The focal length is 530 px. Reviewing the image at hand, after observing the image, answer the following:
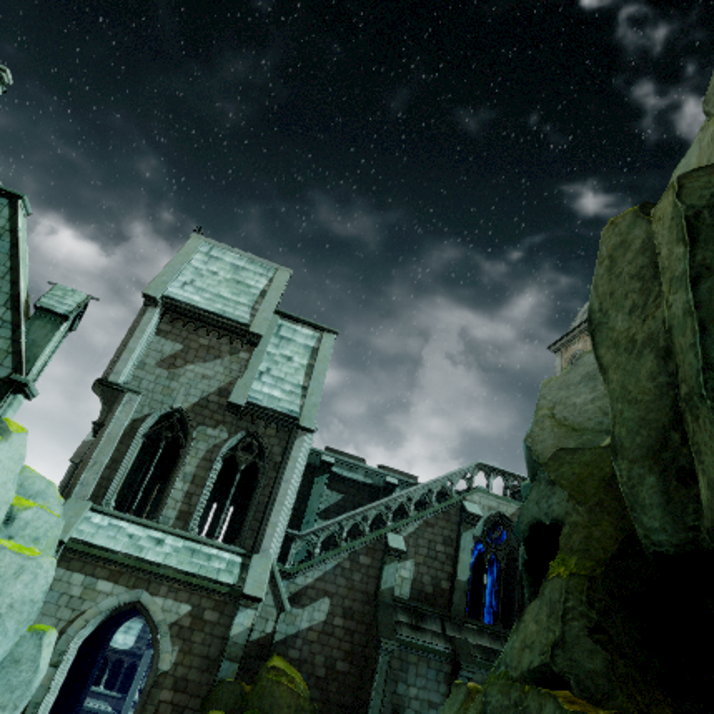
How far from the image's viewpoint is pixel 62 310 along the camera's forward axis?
57.1 ft

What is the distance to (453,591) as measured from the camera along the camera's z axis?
22.9m

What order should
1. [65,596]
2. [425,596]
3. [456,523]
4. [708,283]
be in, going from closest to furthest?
[708,283] < [65,596] < [425,596] < [456,523]

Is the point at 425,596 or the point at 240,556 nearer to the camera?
the point at 240,556

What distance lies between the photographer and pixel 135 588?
62.6 ft

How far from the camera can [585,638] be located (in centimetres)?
720

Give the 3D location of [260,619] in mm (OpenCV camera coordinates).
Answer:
(-3389, 9202, 20374)

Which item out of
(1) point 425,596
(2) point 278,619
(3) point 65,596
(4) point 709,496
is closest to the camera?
(4) point 709,496

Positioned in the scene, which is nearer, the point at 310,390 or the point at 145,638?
the point at 310,390

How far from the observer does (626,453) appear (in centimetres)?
702

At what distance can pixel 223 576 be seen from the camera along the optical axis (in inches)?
780

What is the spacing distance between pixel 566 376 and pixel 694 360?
10.2 m

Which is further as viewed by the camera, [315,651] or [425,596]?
[425,596]

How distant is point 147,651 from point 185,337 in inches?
1045

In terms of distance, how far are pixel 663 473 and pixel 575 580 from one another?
2234mm

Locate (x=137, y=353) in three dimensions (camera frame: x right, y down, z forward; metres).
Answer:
(-9.11, -0.29, 22.63)

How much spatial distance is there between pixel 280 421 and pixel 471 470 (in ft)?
30.6

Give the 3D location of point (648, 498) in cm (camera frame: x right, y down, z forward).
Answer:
(354, 167, 658)

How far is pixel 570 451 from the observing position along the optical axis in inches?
403

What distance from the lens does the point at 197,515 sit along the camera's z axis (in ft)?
69.1

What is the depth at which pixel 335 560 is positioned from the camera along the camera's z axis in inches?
887

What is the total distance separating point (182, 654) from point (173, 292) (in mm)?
13891

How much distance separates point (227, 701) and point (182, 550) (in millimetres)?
4985
